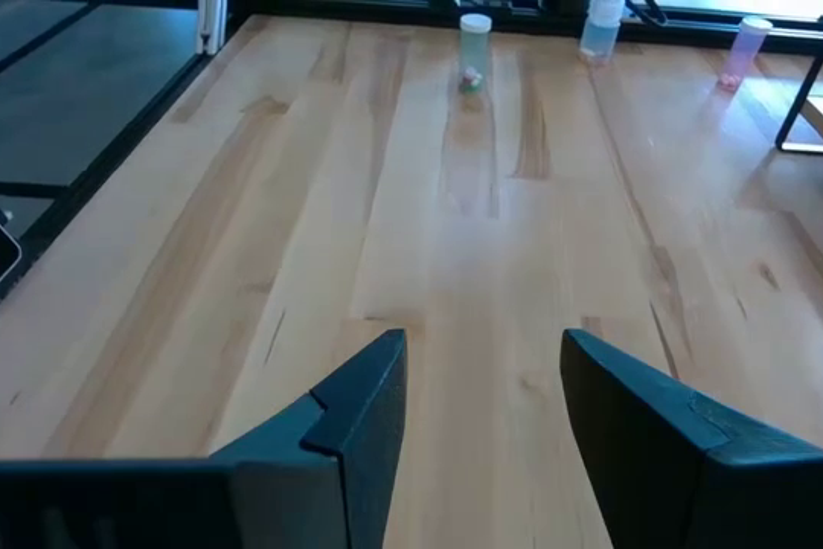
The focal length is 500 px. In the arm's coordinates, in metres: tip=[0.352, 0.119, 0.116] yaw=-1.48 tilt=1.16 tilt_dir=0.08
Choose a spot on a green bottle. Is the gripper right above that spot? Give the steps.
Green bottle: at (473, 75)
Going straight down, the gripper lands at: (467, 546)
Offset right in the image ≈ 0.010 m
Offset up in the image ≈ 0.390 m
Image right, in the arm's axes = (cos(yaw), sin(yaw)) = (cos(-1.48), sin(-1.48)) = (0.091, -0.996)
Image up, in the arm's axes = (-sin(yaw), cos(yaw)) = (0.996, 0.091)
Move = offset right × image right + offset up × image up = 0.010 × (0.091, -0.996) + 0.390 × (0.996, 0.091) = (0.389, 0.026) m
New position = tip + move = (0.352, 0.119) + (0.389, 0.026) = (0.741, 0.145) m
Length of the move = √(0.389² + 0.026²) = 0.390 m
Lined up (within 0.02 m)? 0.390 ≥ 0.02, so no
